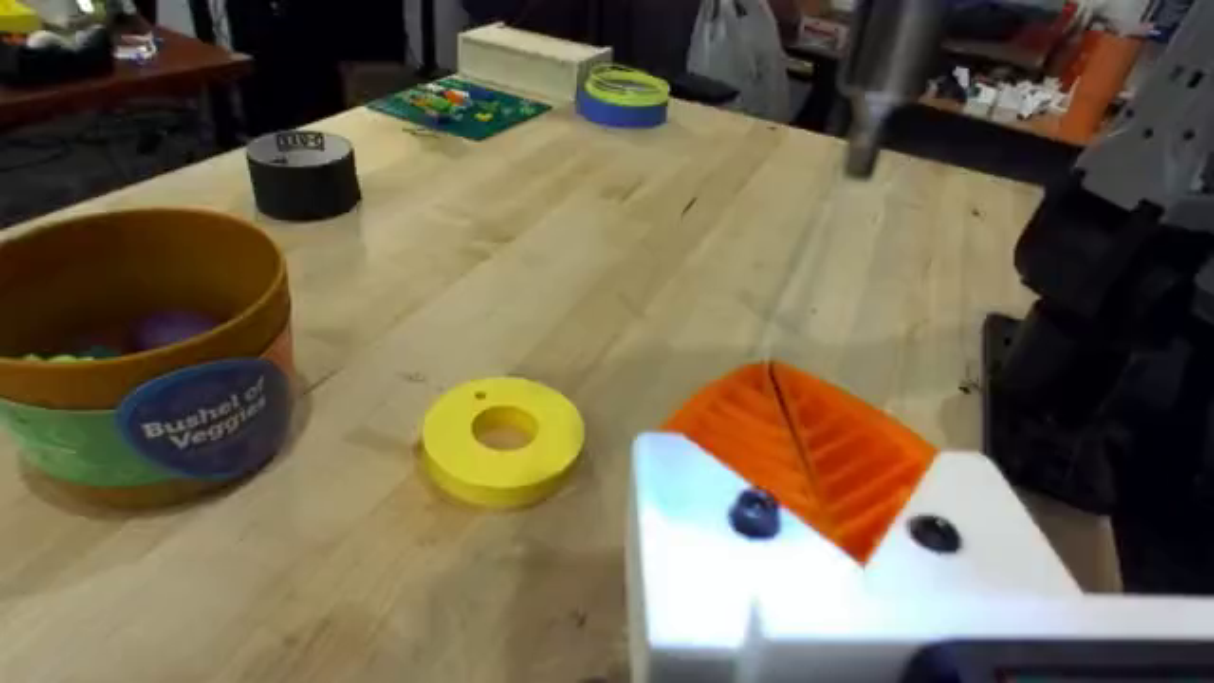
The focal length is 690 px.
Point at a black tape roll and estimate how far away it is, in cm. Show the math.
Location: (302, 175)
Opposite edges: (251, 183), (354, 167)
Size in the image = sqrt((354 - 251)**2 + (183 - 167)**2) = 104 px
True size ~ 8.3 cm
Depth = focal length * true size / size in the image = 690 * 8.3 / 104 = 55.1 cm
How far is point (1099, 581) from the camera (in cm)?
36.1
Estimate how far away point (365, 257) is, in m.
0.55
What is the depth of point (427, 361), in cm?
45.3
